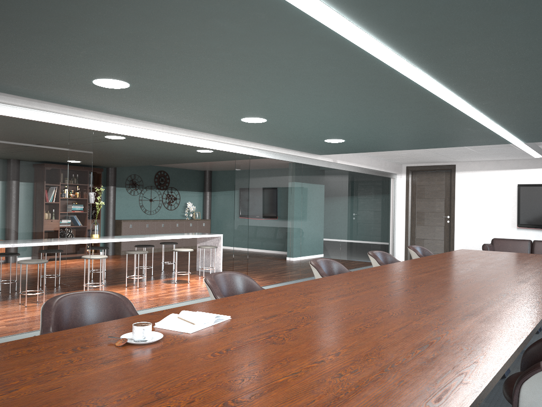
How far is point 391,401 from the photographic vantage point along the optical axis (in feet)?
3.83

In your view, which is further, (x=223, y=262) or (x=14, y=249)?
(x=223, y=262)

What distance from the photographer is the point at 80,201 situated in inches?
170

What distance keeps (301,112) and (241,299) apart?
7.22ft

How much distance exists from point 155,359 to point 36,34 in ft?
5.97

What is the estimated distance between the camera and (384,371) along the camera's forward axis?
1.38 m

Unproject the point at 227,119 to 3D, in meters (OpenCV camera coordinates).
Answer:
(-0.42, -0.82, 4.57)

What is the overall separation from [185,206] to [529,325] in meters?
11.7

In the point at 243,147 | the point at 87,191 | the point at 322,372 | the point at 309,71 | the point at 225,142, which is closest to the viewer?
the point at 322,372

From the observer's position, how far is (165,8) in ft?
6.67

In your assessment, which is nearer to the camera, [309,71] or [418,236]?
[309,71]

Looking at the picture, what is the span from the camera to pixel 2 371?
4.31ft

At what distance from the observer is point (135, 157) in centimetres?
833

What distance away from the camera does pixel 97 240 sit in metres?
6.34

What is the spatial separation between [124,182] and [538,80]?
33.0 ft

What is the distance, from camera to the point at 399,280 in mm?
3186

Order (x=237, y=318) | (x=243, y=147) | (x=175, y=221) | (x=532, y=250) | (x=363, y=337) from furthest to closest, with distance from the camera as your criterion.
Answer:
1. (x=175, y=221)
2. (x=532, y=250)
3. (x=243, y=147)
4. (x=237, y=318)
5. (x=363, y=337)

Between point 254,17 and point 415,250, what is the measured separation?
4.07m

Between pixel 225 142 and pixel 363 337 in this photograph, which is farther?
pixel 225 142

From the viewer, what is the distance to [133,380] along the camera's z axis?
1271 millimetres

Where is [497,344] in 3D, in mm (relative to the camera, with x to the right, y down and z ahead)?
(815, 507, 1686)

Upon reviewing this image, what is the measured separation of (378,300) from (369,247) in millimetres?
6869

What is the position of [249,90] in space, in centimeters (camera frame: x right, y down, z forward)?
(-16, -82, 342)
